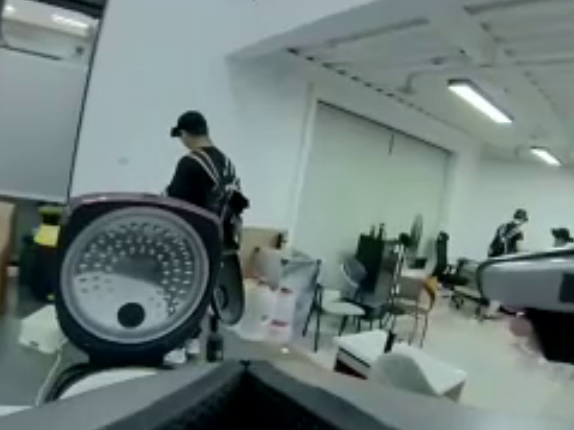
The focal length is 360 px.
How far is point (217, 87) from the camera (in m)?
3.380
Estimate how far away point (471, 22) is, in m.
2.114
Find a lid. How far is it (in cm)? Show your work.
Location: (135, 275)
Endpoints: (56, 274), (216, 287)
Apparent size = √((216 − 56)² + (287 − 274)²) = 161 px
Physical size ≈ 25.5 cm
Depth = focal length × physical size ÷ apparent size = 360 × 25.5 ÷ 161 = 57.0 cm
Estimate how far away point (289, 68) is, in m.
3.757
